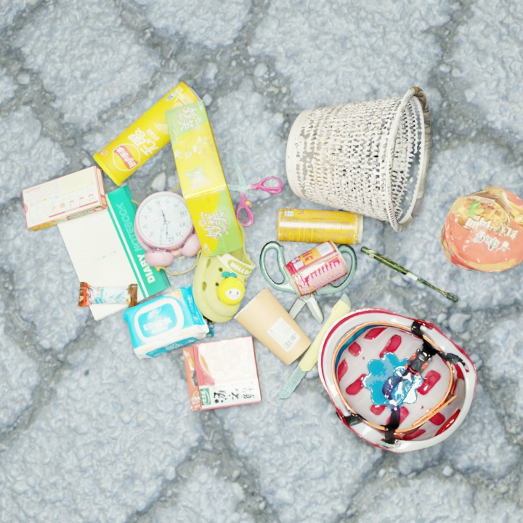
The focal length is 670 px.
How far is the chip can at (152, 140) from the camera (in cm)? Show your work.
Opposite edges: (104, 172), (195, 92)
Physical span across the view ≈ 21.8 cm
Span in the image = √((195 − 104)² + (172 − 92)²) = 121 px
Depth = focal length × physical span ÷ span in the image = 670 × 21.8 ÷ 121 = 120.7 cm
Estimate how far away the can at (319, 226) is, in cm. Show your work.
Opposite edges: (277, 224), (363, 228)
Physical span across the view ≈ 14.9 cm
Span in the image = √((363 − 277)² + (228 − 224)²) = 86 px
Depth = focal length × physical span ÷ span in the image = 670 × 14.9 ÷ 86 = 116.1 cm
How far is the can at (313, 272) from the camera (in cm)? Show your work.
Opposite edges: (291, 282), (341, 255)
Physical span across the view ≈ 9.6 cm
Span in the image = √((341 − 291)² + (282 − 255)²) = 57 px
Depth = focal length × physical span ÷ span in the image = 670 × 9.6 ÷ 57 = 112.8 cm
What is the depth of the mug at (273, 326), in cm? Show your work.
Opposite edges: (250, 301), (300, 355)
Physical span across the view ≈ 12.6 cm
Span in the image = √((300 − 250)² + (355 − 301)²) = 74 px
Depth = focal length × physical span ÷ span in the image = 670 × 12.6 ÷ 74 = 114.1 cm
